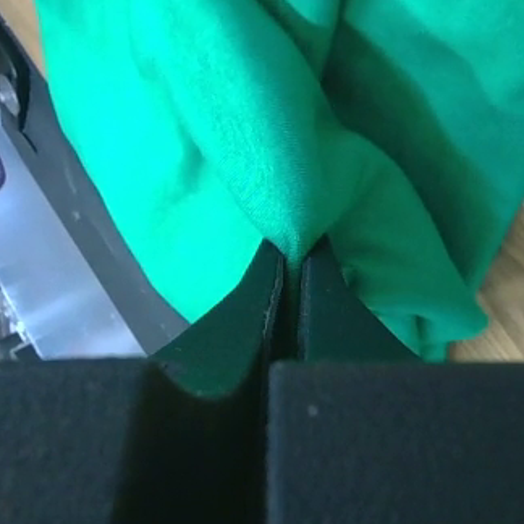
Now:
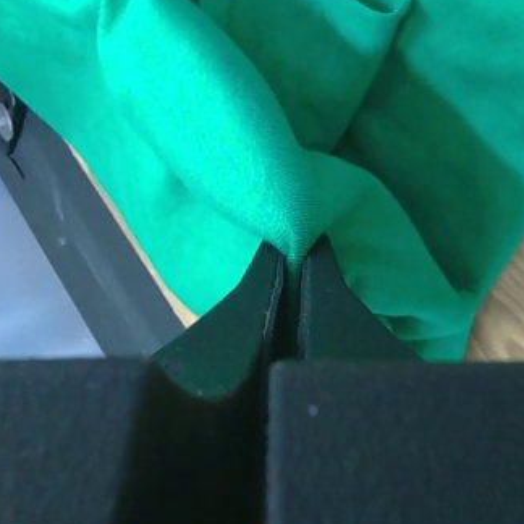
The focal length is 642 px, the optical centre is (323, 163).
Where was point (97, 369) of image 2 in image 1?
on the gripper
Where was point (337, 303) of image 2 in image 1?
on the gripper
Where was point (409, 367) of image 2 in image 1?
on the gripper
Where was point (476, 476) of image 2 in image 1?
on the gripper
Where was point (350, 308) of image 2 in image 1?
on the gripper
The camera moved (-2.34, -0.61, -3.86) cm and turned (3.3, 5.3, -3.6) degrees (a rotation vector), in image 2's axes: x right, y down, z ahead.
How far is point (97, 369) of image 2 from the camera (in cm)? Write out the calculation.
Match in image 1: it moves with the camera, so can't triangulate
Depth ≈ 3.5 cm
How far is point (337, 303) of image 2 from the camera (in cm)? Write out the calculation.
Match in image 1: it moves with the camera, so can't triangulate
Depth ≈ 10.0 cm
